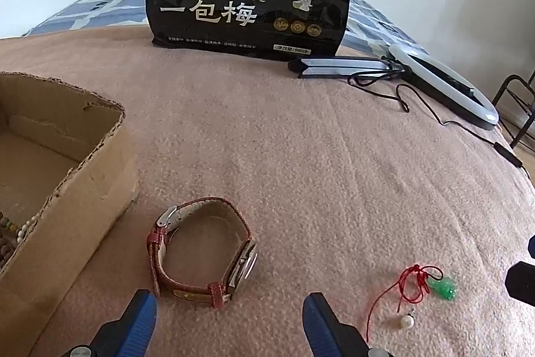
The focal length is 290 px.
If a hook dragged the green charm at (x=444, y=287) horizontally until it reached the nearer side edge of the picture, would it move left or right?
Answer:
Right
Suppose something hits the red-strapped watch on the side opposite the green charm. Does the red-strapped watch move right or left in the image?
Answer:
Right
